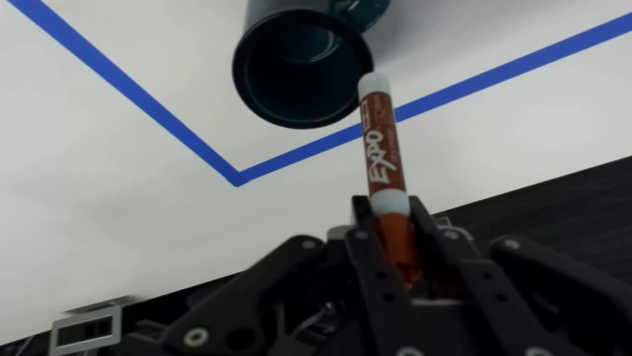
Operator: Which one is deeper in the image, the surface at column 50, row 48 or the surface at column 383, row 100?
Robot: the surface at column 50, row 48
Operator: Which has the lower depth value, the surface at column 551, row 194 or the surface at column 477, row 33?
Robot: the surface at column 477, row 33
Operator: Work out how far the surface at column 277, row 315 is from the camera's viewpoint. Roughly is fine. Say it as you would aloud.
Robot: ten centimetres
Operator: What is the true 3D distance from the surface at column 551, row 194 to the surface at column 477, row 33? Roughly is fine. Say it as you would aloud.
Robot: one hundred seventy centimetres
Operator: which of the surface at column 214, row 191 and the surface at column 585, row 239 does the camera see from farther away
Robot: the surface at column 585, row 239
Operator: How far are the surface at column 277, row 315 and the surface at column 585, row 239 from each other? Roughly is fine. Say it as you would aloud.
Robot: two hundred thirty-nine centimetres
